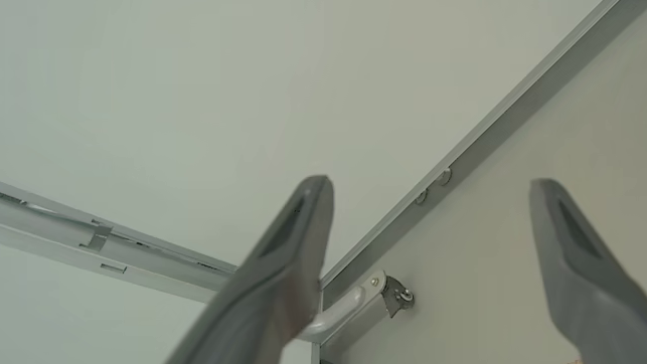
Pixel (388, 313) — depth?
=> Looking through the camera, pixel (388, 313) is about 98.4 centimeters away.
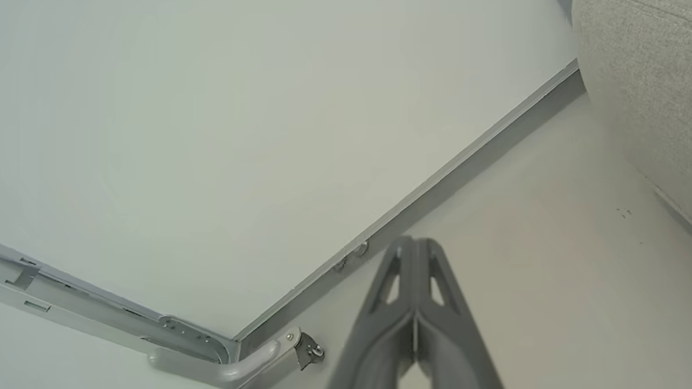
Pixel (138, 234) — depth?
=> Looking through the camera, pixel (138, 234) is about 86.2 centimeters away.
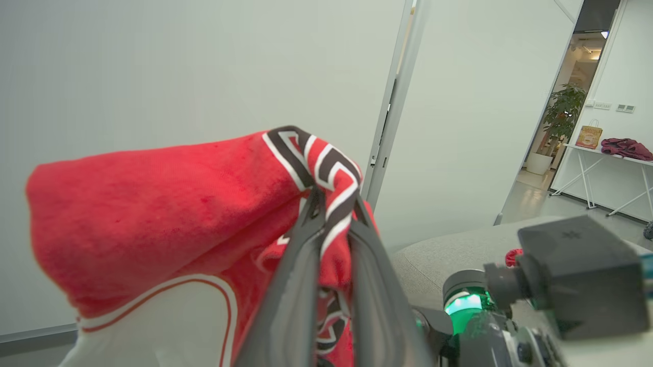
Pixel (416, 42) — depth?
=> Looking through the camera, pixel (416, 42) is about 70.0 centimeters away.
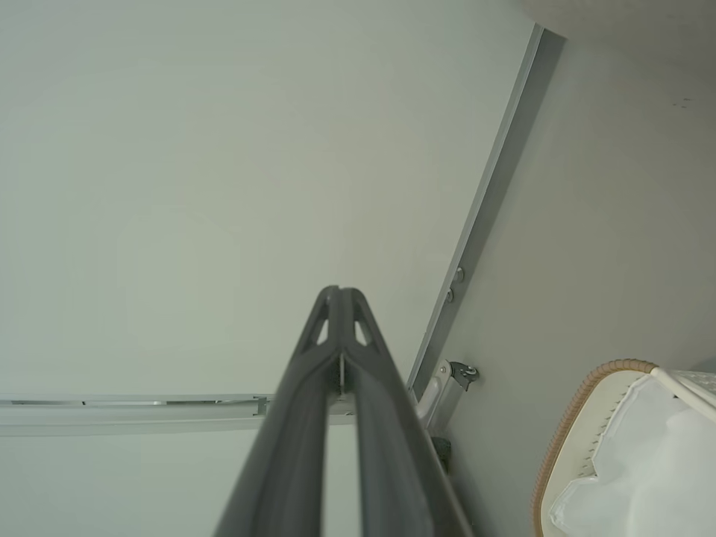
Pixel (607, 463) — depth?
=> Looking through the camera, pixel (607, 463) is about 45.0 centimeters away.
